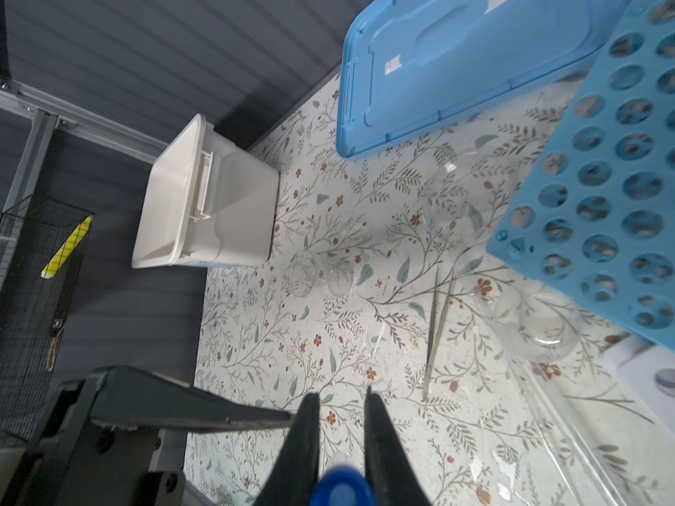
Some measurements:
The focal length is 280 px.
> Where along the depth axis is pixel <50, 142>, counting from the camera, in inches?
24.5
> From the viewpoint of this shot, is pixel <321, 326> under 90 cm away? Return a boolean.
true
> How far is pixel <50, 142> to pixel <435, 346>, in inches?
33.6
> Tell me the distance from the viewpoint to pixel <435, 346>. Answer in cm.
29.4
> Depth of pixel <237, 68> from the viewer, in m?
0.558
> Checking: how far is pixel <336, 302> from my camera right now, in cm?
40.8
